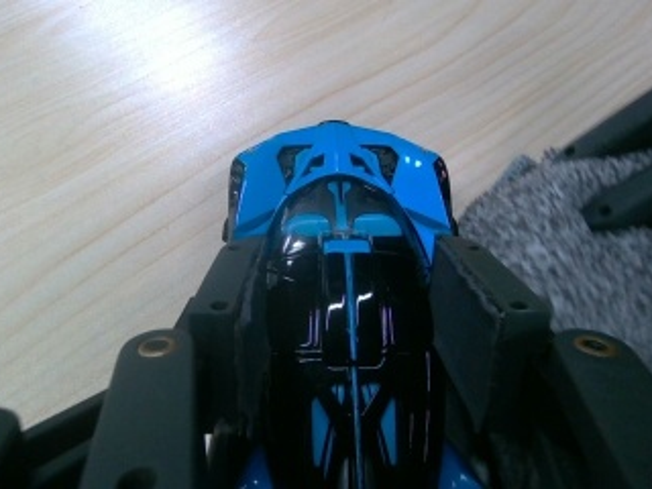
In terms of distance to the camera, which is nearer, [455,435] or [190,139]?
[455,435]

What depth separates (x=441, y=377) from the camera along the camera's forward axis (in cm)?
8.7

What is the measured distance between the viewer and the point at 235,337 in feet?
0.228

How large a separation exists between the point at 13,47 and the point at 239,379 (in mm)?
211

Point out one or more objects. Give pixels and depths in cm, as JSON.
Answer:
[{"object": "toy car", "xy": [339, 255], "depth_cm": 9.4}, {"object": "cloth", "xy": [620, 276], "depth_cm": 10.6}]

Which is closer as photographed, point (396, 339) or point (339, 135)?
point (396, 339)

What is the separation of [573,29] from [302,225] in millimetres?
189

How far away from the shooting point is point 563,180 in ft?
0.402

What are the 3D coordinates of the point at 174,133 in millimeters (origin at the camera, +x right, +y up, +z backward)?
(-60, 44, -173)

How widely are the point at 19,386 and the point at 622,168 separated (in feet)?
0.586

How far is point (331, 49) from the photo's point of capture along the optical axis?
0.658 feet

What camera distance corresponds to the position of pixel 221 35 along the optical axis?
203mm

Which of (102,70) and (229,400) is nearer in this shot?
(229,400)

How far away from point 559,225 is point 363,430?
0.074m

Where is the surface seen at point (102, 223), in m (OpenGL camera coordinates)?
(-0.078, 0.007, -0.151)

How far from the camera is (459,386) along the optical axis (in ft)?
0.270

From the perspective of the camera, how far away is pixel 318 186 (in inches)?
4.79

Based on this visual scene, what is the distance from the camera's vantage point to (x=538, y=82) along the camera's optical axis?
0.636ft
